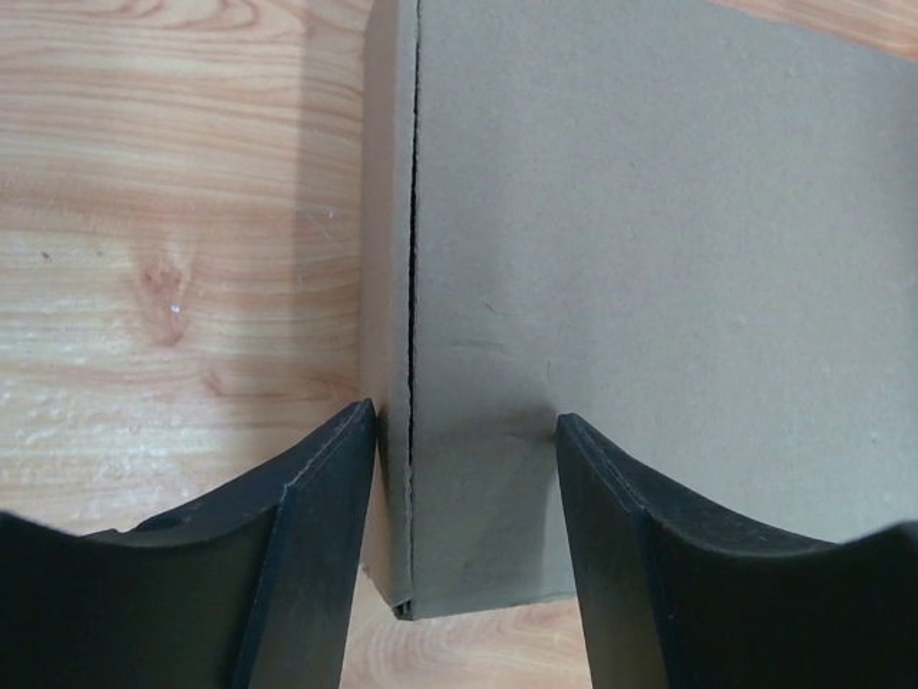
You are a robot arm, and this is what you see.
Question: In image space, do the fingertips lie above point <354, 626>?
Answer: Yes.

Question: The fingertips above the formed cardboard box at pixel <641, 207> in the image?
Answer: No.

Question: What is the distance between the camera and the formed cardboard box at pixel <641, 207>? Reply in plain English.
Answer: The camera is 16.7 cm from the formed cardboard box at pixel <641, 207>.

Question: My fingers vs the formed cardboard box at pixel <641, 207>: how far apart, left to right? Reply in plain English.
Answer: I'd say 5.1 cm right.

